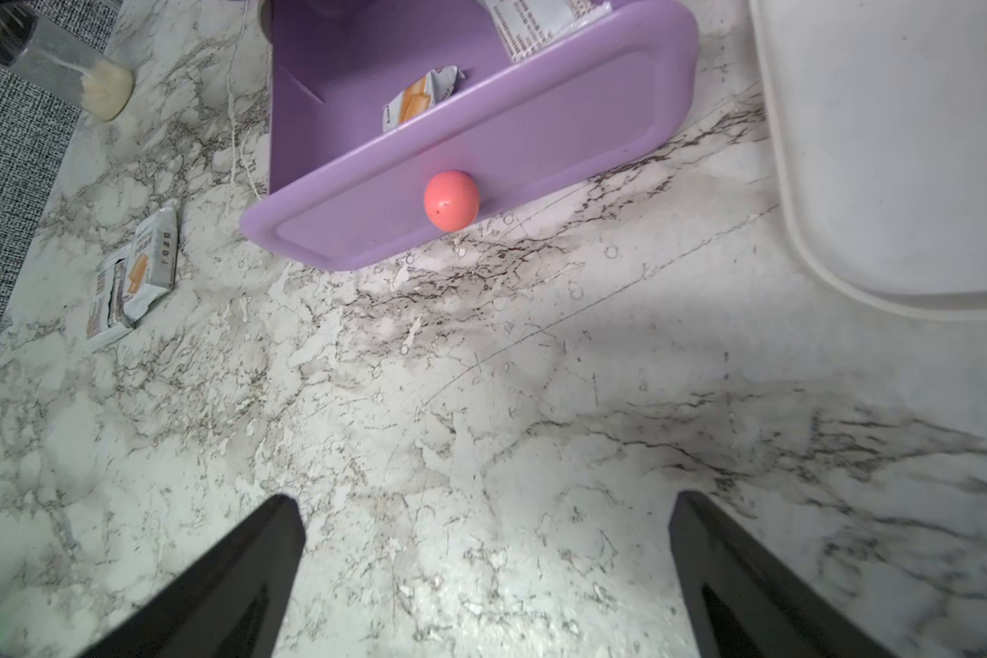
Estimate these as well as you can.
Vertically in the image, from the pink round knob to the white tray at (910,52): up or down?
Answer: up
If the white tray at (910,52) were picked up and set down at the purple drawer at (540,123), which way would it have moved across the image: left or right?
Answer: left
If the purple drawer at (540,123) had to go to where the pink round knob at (450,191) is, what would the move be in the camera's left/right, up/down and forward/back directions?
Answer: left: 0.03 m, down: 0.02 m, forward: 0.02 m
